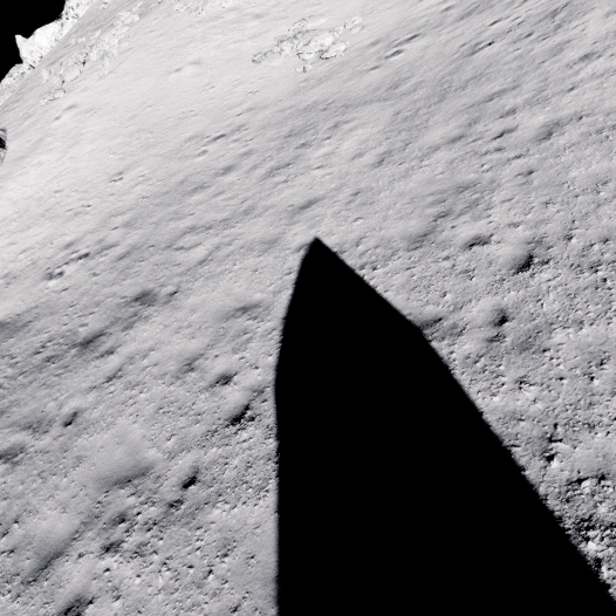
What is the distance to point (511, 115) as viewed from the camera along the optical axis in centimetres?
1002

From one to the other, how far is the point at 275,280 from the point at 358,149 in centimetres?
578

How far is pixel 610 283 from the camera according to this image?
5.89 m

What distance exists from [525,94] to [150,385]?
39.9 ft

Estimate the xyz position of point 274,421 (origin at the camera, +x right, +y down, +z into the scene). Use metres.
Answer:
(-0.59, 1.99, 6.50)

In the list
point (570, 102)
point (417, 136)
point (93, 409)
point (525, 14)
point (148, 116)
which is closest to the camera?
point (93, 409)

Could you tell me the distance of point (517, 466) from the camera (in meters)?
4.65

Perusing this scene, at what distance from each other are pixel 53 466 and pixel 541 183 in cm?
1178

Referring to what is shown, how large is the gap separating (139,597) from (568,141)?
464 inches

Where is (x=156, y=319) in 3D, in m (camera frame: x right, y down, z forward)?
(-4.11, 0.32, 10.11)

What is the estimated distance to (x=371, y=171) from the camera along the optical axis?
435 inches

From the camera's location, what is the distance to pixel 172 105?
20000mm

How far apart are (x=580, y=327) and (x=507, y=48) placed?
11.0m

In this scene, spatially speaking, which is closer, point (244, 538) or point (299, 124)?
point (244, 538)

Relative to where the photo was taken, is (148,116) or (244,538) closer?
(244,538)

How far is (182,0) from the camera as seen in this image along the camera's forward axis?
26.3 meters

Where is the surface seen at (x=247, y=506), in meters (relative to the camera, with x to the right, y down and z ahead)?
(-0.92, 3.02, 5.59)

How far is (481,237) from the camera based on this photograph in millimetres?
7607

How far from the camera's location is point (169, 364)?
8.60 m

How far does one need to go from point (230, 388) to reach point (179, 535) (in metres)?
2.64

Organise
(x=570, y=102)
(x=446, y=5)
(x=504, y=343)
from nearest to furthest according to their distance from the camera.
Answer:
(x=504, y=343) → (x=570, y=102) → (x=446, y=5)

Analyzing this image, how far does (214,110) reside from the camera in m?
18.4

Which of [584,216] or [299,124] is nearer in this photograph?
[584,216]
